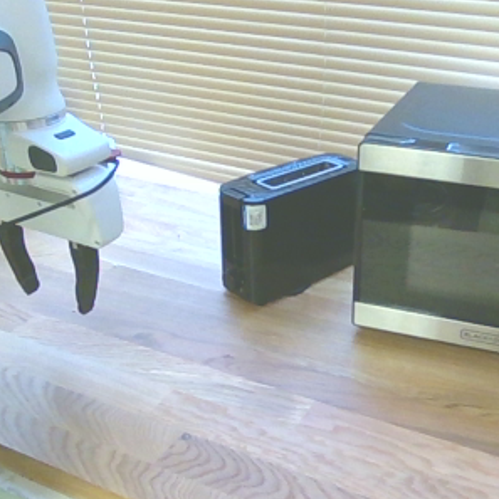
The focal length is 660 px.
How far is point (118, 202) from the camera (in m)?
0.66
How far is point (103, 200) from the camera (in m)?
0.64
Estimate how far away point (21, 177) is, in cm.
64.6
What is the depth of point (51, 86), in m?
0.62
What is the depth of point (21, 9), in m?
0.57
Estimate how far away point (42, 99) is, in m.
0.62
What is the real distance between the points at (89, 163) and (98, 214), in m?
0.05
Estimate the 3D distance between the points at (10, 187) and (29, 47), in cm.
15.6
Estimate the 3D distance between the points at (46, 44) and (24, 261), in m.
0.26
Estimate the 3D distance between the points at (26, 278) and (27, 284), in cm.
0.9
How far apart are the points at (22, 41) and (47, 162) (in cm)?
10.5
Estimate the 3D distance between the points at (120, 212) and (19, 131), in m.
0.12
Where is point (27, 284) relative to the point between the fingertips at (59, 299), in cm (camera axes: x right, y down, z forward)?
-3.9, -1.7, 0.5
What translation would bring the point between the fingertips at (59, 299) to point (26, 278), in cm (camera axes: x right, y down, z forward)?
-3.8, -2.5, 0.1
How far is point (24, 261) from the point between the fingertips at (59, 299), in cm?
5.8
